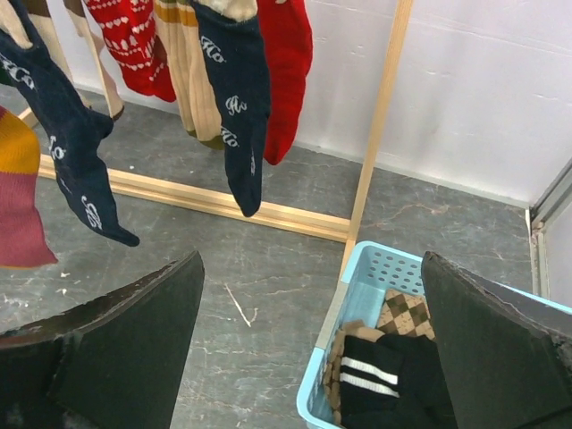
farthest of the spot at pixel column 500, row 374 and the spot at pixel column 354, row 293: the spot at pixel column 354, row 293
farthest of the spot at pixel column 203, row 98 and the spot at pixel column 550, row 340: the spot at pixel column 203, row 98
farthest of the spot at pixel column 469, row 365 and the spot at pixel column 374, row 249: the spot at pixel column 374, row 249
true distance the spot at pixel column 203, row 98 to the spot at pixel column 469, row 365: 49.9 cm
